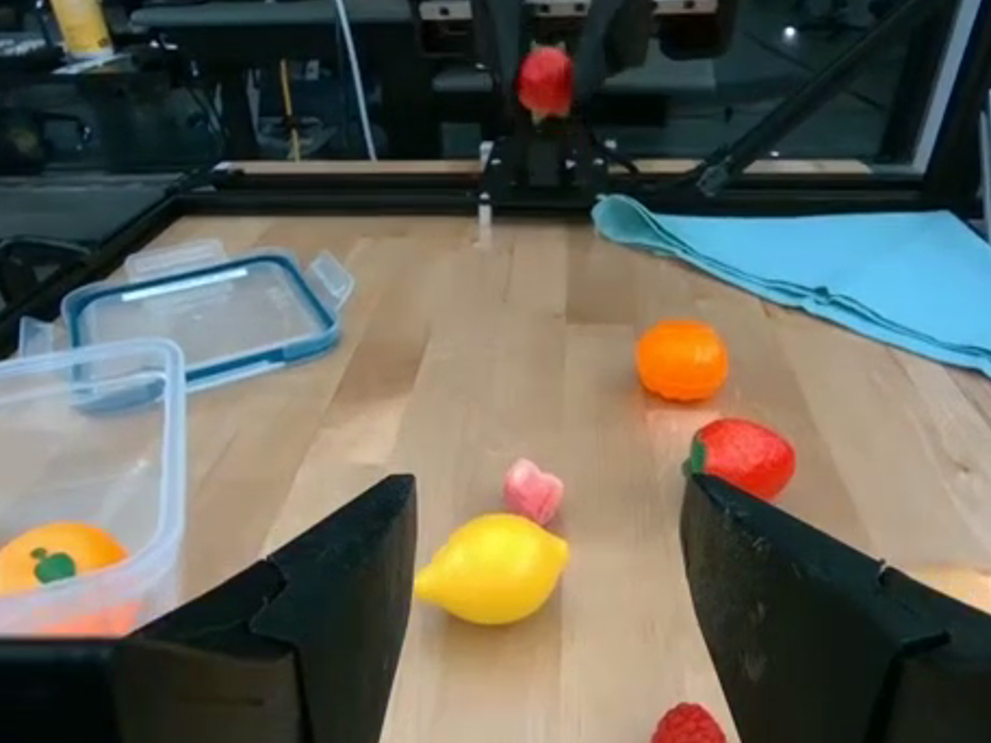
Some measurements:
Rotate the picture 90 degrees clockwise: which edge, bottom or top, is the orange fruit at (684,356) now closer to?
Bottom
Would shoving the orange fruit at (684,356) leftward bring it closer to the middle of the picture?
Yes
